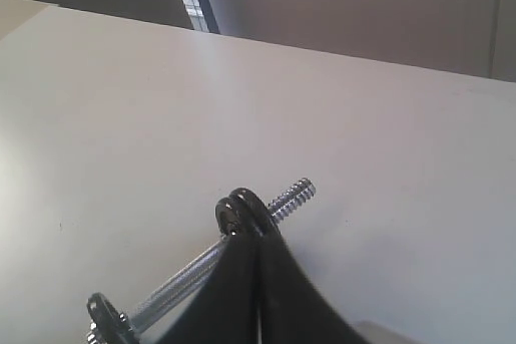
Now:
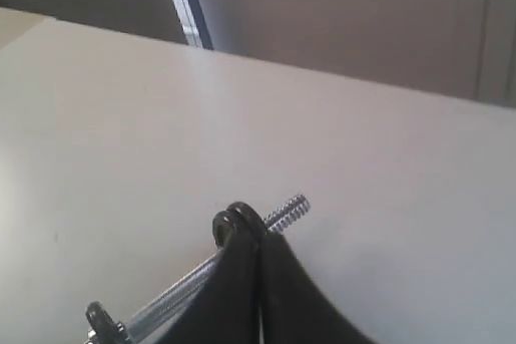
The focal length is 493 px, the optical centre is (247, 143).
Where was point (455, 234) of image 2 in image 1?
[466, 216]
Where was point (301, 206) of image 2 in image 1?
[306, 190]
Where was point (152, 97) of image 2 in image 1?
[155, 83]
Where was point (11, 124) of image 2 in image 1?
[14, 114]
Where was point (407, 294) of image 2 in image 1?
[416, 279]
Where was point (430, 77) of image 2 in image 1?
[441, 54]
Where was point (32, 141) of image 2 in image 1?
[35, 131]
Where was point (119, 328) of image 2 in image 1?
[122, 318]
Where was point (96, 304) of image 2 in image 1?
[98, 295]
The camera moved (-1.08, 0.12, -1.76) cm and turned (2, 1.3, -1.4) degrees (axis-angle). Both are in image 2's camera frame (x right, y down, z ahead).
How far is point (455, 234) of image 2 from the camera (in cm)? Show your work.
Same point in image 1: (466, 216)
Lens distortion: small
Corrected for the turn = (466, 216) rotated by (-2, -1.3, 1.4) degrees = (452, 238)
Parallax in y = 238 - 234 = 4 px, too small to triangulate
Depth ≈ 55.5 cm
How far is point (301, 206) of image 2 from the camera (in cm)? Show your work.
Same point in image 1: (306, 190)
Lens distortion: small
Corrected for the turn = (306, 190) rotated by (-2, -1.3, 1.4) degrees = (294, 209)
Parallax in x = 294 - 301 = -7 px, too small to triangulate
Depth ≈ 56.4 cm
